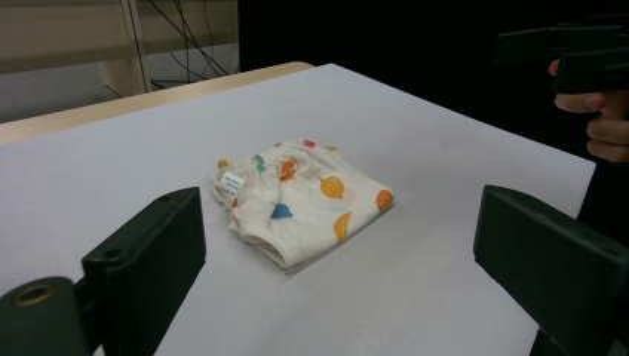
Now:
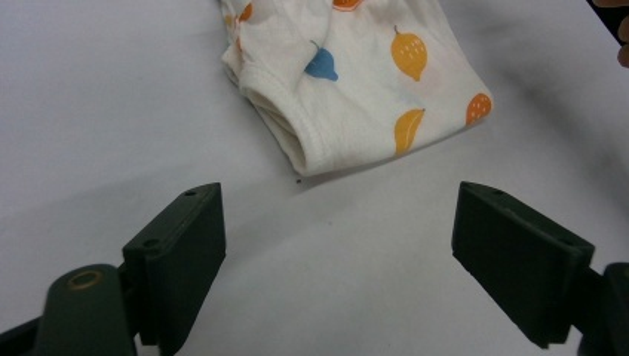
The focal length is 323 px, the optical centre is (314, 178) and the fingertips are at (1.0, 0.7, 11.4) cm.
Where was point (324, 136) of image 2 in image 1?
[289, 243]
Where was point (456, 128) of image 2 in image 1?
[373, 214]
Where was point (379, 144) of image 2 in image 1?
[325, 238]
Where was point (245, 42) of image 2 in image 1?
[237, 215]
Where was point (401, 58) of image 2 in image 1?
[328, 191]
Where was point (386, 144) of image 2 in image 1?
[330, 237]
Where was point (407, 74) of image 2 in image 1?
[334, 198]
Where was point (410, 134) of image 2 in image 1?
[344, 227]
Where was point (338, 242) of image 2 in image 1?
[319, 298]
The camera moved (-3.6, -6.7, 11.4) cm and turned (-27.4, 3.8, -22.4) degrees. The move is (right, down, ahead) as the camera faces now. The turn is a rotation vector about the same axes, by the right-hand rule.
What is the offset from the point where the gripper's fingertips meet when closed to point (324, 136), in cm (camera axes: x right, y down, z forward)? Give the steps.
Match in image 1: (289, 243)
Lens distortion: small
Without the rotation = (289, 243) rotated by (27.4, -3.8, 22.4) degrees = (274, 69)
Shift in y = 69 - 136 = -67 px
Pixels from centre = 69 - 178 = -109 px
Depth = (focal length · move down - pixels from centre · move ahead) / shift = (323 · (-6.7) - (-109) · 11.4) / (-67) = (-2164.1 - (-1242.6)) / (-67) = -921.5 / (-67) = 13.8 cm
Right of the camera = (x - centre x) · depth / focal length = (324 - 314) · 13.8 / 323 = 0.4 cm
Down from the camera = (y - centre y) · depth / focal length = (136 - 178) · 13.8 / 323 = -1.8 cm
Offset = (right, down, depth) - fingertips = (0.4, -1.8, 13.8) - (1.0, 0.7, 11.4) = (-0.6, -2.5, 2.4) cm
Would closing now pinch that exact spot? no
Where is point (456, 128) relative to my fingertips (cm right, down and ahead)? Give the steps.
Match in image 1: (373, 214)
Lens distortion: small
Without the rotation = (373, 214) rotated by (27.4, -3.8, 22.4) degrees = (366, 76)
Shift in x = 366 - 456 = -90 px
Pixels from centre = 366 - 314 = 52 px
Depth = (focal length · move right - pixels from centre · move ahead) / shift = (323 · (-3.6) - 52 · 11.4) / (-90) = (-1162.8 - 592.8) / (-90) = -1755.6 / (-90) = 19.5 cm
Right of the camera = (x - centre x) · depth / focal length = (456 - 314) · 19.5 / 323 = 8.6 cm
Down from the camera = (y - centre y) · depth / focal length = (128 - 178) · 19.5 / 323 = -3.0 cm
Offset = (right, down, depth) - fingertips = (8.6, -3.0, 19.5) - (1.0, 0.7, 11.4) = (7.6, -3.7, 8.1) cm
Would closing now pinch that exact spot? no
